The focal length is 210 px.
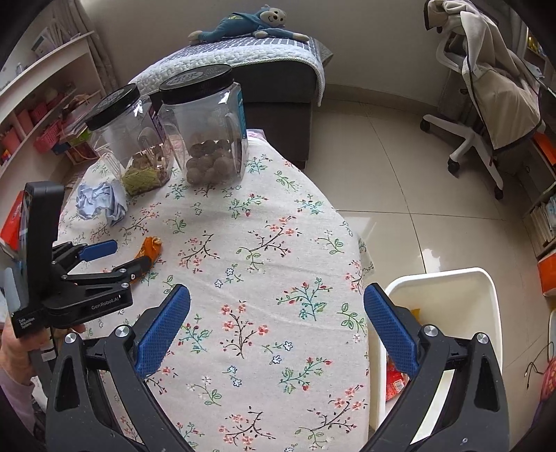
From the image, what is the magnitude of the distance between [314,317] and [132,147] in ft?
1.042

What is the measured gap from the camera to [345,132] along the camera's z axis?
798mm

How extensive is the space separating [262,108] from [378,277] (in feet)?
1.698

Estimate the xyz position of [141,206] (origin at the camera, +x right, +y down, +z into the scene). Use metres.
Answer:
(-0.216, -0.033, 0.288)

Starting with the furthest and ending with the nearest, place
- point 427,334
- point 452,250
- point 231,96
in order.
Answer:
point 452,250 → point 231,96 → point 427,334

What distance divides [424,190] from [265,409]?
0.779 metres

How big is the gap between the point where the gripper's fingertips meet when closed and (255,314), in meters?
0.097

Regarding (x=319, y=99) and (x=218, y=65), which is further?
(x=319, y=99)

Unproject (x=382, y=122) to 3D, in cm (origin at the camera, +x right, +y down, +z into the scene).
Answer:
(49.7, -50.5, 85.8)

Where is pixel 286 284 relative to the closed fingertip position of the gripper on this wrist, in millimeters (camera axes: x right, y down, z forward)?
(7, 23, 93)

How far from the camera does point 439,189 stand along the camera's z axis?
63.1cm

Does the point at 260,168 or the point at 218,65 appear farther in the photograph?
the point at 260,168

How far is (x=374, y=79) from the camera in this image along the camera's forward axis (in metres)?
0.852

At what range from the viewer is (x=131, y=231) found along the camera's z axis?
0.265 m

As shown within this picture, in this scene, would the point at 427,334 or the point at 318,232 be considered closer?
the point at 427,334

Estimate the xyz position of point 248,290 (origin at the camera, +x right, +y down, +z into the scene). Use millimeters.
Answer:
(-32, 67, 220)

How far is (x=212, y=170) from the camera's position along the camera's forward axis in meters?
0.283

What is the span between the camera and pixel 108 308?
12.2cm

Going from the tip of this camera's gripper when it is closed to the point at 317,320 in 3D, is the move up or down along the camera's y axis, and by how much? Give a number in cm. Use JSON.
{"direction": "down", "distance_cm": 5.7}

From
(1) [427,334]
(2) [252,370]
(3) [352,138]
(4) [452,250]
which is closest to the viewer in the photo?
(1) [427,334]

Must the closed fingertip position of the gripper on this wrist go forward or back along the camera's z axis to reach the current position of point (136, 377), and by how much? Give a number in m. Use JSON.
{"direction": "back", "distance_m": 0.087}

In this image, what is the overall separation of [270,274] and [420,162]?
816 mm

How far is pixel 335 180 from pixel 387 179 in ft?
0.636

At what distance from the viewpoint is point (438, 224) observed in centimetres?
55.6

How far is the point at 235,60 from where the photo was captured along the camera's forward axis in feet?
1.227

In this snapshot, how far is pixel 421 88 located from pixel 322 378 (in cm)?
136.6

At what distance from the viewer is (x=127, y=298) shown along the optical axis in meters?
0.137
